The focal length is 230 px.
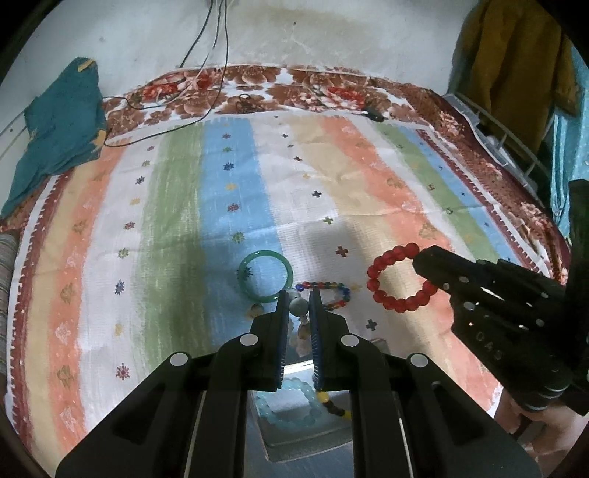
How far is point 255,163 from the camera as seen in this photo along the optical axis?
42.3 cm

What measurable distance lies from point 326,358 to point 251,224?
0.284 meters

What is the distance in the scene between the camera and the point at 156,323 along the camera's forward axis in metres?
0.227

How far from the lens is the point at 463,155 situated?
67.4 centimetres

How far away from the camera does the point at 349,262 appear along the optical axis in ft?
1.048

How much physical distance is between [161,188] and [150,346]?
10.99 inches

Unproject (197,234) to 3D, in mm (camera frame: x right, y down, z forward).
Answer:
(-151, -12, 314)

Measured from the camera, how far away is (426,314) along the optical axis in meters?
0.286

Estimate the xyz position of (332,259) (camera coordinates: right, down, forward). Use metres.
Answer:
(0.049, 0.023, 0.319)

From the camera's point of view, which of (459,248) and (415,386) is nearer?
(415,386)

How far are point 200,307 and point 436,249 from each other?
10.28 inches

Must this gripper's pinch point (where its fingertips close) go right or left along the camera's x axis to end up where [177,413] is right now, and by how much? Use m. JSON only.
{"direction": "left", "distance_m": 0.033}

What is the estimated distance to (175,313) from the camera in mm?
241

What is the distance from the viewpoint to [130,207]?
0.320 meters

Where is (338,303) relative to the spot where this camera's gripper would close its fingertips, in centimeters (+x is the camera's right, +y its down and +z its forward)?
(5.2, 4.4, 15.2)

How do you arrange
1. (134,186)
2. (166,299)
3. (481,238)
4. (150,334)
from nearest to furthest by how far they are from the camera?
1. (150,334)
2. (166,299)
3. (134,186)
4. (481,238)

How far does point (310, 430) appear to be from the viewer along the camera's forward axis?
18.6 centimetres

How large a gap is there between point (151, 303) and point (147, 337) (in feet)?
0.152

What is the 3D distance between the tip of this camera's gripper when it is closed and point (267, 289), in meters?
0.160

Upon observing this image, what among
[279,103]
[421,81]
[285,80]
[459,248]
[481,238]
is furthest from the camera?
[421,81]

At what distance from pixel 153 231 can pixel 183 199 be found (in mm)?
79

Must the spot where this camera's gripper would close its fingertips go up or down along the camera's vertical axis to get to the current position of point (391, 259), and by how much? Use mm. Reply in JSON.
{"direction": "up", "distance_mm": 21}

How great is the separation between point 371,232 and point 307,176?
0.529ft

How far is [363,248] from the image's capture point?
33.7cm

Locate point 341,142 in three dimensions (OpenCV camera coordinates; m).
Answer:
(0.105, -0.246, 0.514)

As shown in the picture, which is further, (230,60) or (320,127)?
(230,60)

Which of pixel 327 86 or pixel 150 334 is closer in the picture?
pixel 150 334
